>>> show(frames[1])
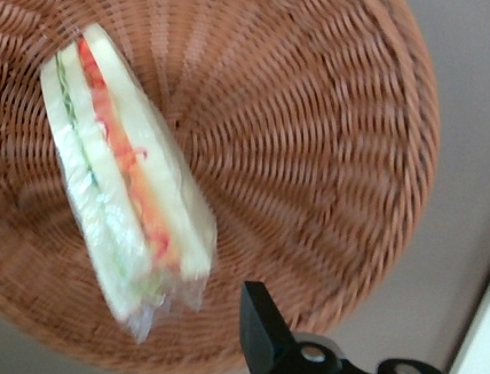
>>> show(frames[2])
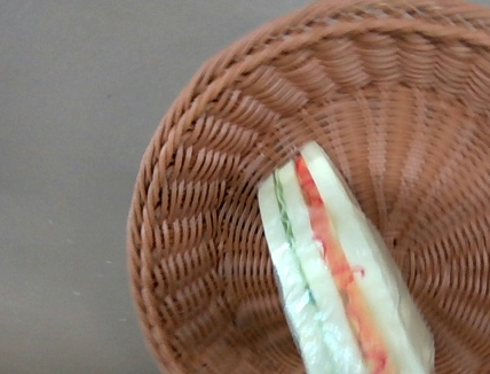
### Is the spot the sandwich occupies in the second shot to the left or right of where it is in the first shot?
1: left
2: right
2

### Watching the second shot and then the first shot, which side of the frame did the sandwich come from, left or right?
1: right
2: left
1

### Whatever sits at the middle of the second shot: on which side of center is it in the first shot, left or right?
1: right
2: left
2

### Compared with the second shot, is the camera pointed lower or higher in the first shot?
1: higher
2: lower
2

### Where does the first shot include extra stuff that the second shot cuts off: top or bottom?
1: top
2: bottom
2

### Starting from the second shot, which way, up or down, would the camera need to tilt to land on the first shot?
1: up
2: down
2

